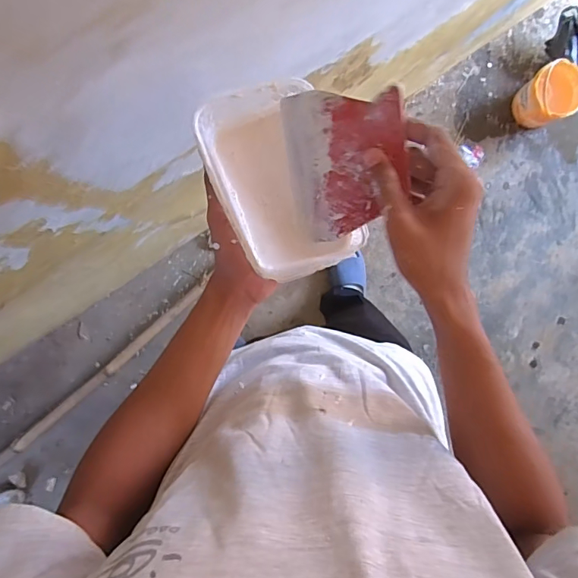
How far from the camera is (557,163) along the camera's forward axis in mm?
1473

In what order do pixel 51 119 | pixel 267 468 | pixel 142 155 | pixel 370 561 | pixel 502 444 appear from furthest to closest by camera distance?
1. pixel 142 155
2. pixel 51 119
3. pixel 502 444
4. pixel 267 468
5. pixel 370 561

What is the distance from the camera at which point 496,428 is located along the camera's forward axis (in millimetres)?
374

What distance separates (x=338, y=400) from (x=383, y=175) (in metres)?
0.209

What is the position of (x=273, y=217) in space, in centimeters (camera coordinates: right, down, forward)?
(-1.5, -7.2, 45.0)

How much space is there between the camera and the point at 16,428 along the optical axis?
1.588 metres

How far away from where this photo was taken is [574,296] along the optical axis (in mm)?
1514

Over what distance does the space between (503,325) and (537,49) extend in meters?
0.911

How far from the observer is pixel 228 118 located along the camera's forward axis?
430 millimetres

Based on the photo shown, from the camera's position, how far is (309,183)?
1.285 ft

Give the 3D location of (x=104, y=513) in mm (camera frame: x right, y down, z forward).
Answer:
(-154, 188, 377)

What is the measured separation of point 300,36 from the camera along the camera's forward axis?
1.868 ft

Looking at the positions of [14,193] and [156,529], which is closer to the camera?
[156,529]

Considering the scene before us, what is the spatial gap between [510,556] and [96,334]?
1.500 metres

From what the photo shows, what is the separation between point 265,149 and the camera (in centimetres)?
44.5

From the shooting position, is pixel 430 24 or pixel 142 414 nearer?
pixel 142 414

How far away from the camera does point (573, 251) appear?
151.3 centimetres

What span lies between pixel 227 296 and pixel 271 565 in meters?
0.255

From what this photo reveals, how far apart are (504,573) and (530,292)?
150.5 centimetres

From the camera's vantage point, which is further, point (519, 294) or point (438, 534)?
point (519, 294)

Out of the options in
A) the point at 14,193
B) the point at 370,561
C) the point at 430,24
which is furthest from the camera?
the point at 430,24

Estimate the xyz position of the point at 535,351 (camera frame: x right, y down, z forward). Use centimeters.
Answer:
(87.9, 22.4, 154.4)

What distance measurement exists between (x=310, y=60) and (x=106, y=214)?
402 millimetres
